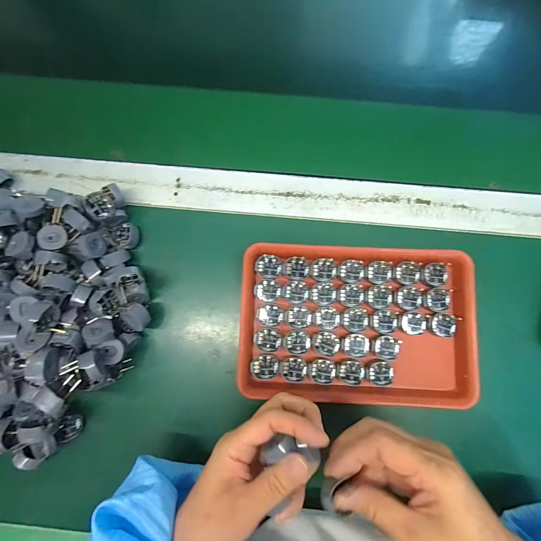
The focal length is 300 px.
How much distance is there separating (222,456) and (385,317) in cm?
20.2

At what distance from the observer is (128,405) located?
32.7 centimetres

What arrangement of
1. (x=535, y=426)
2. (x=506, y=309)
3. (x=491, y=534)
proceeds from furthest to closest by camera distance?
1. (x=506, y=309)
2. (x=535, y=426)
3. (x=491, y=534)

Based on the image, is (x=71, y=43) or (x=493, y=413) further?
(x=71, y=43)

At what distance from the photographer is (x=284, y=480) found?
0.680 feet

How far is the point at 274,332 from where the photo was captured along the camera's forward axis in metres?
0.317

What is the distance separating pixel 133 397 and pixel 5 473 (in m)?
0.210

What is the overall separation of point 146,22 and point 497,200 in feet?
2.422

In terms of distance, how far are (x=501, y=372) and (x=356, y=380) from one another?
0.166 meters

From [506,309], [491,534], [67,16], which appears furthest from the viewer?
[67,16]

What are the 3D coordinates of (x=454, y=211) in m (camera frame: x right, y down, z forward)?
(0.211, -0.067, 0.347)

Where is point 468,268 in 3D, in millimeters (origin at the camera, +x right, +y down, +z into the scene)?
(206, -2, 316)

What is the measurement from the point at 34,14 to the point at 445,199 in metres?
0.705

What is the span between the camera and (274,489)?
20.8 cm

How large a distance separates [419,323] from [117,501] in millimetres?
306

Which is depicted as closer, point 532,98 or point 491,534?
point 491,534

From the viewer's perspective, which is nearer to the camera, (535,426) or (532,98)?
(535,426)

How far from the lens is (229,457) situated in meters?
0.229

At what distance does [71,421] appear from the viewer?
0.309 metres

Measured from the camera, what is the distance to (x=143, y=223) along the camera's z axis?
358 millimetres

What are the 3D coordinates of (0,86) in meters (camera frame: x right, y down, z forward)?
(-0.398, -0.271, 0.446)

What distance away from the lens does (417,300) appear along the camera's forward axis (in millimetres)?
321

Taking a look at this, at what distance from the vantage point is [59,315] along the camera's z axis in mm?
282
